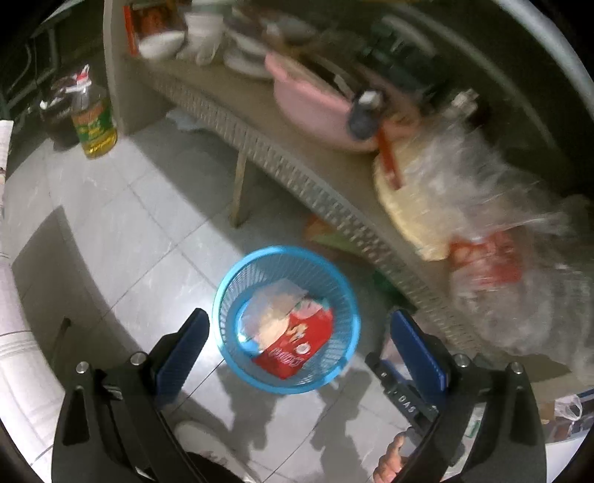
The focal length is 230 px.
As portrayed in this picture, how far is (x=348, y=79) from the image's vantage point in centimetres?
24.7

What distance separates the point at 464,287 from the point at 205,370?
0.537m

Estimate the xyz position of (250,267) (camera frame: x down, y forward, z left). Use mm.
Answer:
(27, 383, 79)

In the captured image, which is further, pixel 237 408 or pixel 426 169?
pixel 237 408

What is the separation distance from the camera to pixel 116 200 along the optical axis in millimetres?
533

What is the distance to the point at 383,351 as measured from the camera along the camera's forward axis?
561 mm

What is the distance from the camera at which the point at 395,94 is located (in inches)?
12.95

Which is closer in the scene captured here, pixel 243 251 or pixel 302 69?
pixel 302 69

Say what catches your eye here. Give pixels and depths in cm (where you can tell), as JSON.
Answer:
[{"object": "cluttered shelf", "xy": [297, 175], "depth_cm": 30.0}, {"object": "red bag", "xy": [297, 344]}, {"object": "blue basket", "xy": [227, 297], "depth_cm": 36.0}]

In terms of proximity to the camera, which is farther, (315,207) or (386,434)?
(386,434)

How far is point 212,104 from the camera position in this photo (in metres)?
0.304

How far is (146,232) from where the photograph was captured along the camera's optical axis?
533 mm

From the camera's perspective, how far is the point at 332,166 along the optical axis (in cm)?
30.4

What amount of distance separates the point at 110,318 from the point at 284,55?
673 mm

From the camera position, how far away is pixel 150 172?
601 mm

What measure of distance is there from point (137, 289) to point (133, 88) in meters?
0.673

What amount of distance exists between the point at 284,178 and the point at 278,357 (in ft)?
1.051

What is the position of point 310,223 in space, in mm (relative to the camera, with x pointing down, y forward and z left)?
(-68, 556, -33)
